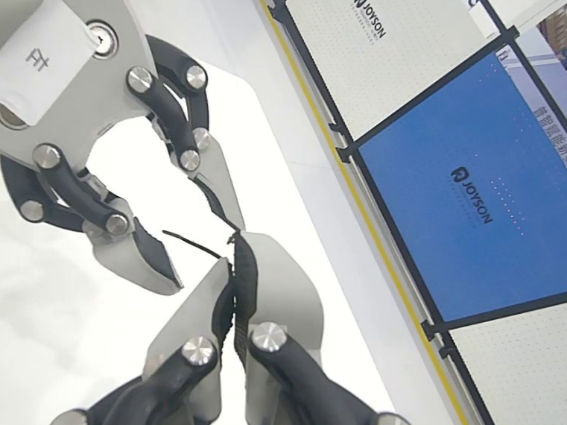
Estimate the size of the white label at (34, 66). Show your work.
Physical span ≈ 4.3 cm
Edge pixels: (3, 104), (76, 16)
Apparent span = √((76 − 3)² + (104 − 16)²) = 114 px
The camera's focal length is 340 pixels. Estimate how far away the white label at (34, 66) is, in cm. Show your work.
Distance = focal length × physical span ÷ apparent span = 340 × 4.3 ÷ 114 = 12.8 cm
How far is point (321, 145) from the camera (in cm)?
228.5
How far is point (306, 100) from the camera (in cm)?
239.7
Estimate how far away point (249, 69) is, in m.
2.095
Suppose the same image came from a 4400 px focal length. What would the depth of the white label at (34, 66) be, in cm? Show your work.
Distance = focal length × physical span ÷ apparent span = 4400 × 4.3 ÷ 114 = 166.0 cm
